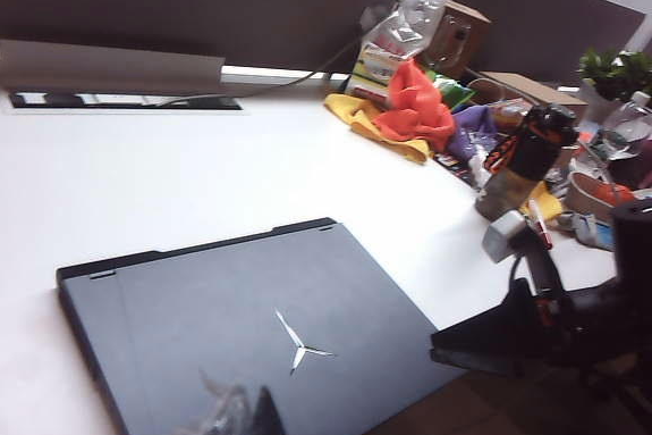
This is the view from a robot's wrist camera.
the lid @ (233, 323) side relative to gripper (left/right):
Left
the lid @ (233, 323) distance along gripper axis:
31.7 cm
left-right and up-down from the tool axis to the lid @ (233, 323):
Left: 5.8 cm, then down: 27.1 cm
